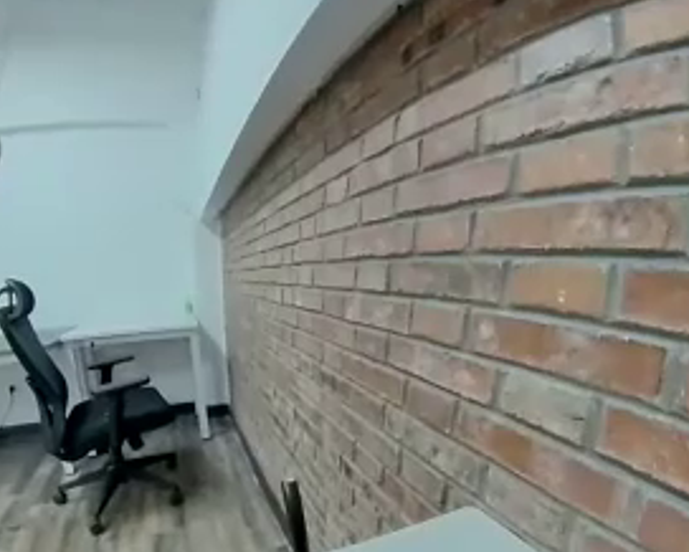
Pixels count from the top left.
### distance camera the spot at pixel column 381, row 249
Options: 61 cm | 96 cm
61 cm

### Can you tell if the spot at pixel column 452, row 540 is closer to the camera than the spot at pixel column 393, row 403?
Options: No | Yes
Yes

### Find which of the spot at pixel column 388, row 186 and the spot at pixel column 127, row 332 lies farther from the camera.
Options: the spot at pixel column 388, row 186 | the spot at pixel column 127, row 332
the spot at pixel column 127, row 332

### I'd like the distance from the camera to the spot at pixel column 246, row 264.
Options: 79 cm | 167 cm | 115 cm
167 cm

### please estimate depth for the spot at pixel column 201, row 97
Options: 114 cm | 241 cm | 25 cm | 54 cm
241 cm

